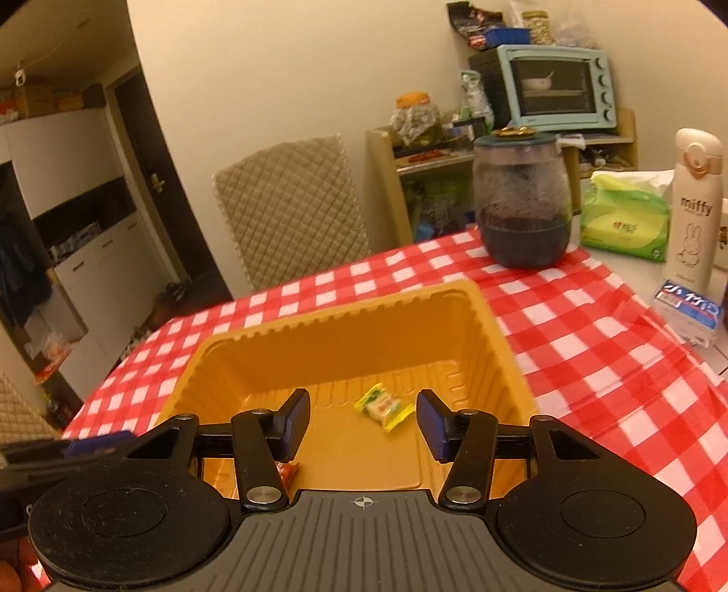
The distance from the camera to the surface at column 208, row 283 is 111.8 inches.
From the viewpoint of this photo, the surface at column 521, row 323 is 12.3 inches away.
The surface at column 288, row 233 sits 41.0 inches from the camera.
The camera's distance to the surface at column 381, row 228 comes out to 50.1 inches.
